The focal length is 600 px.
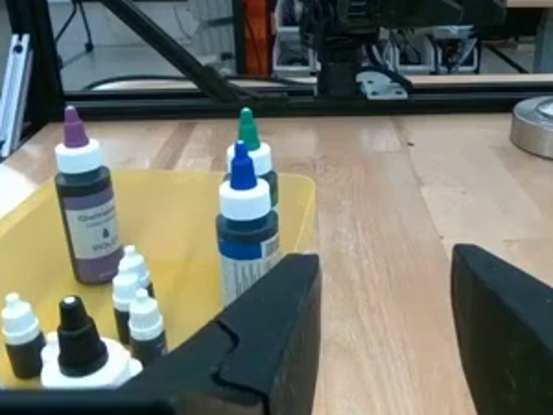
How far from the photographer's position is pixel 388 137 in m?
0.654

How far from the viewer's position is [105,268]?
412 millimetres

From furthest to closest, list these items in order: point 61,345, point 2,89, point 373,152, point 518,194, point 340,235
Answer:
point 2,89, point 373,152, point 518,194, point 340,235, point 61,345

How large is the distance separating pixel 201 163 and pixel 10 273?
10.36 inches

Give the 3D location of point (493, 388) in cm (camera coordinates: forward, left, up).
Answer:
(8.5, -3.1, -2.6)

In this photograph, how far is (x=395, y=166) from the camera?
579 mm

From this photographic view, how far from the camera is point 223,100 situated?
0.740 metres

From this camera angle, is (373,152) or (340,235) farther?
(373,152)

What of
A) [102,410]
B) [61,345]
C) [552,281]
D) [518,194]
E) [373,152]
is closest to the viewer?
[102,410]

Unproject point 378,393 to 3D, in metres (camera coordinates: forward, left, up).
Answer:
(0.315, -0.054, -0.097)

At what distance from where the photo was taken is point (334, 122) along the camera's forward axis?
2.322 feet

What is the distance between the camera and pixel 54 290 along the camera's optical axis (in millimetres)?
416

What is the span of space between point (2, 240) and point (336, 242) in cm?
22.6

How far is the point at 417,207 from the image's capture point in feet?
1.642

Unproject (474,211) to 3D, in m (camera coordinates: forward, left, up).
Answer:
(0.491, -0.168, -0.003)

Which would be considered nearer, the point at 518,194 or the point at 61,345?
the point at 61,345

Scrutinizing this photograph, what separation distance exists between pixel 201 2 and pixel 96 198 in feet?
8.316

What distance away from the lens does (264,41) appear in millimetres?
2568

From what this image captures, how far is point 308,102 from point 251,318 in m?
0.669

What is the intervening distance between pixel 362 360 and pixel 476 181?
0.266 m

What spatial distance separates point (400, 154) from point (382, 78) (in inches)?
7.59

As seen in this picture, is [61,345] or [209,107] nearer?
[61,345]

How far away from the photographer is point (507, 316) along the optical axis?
0.256 ft
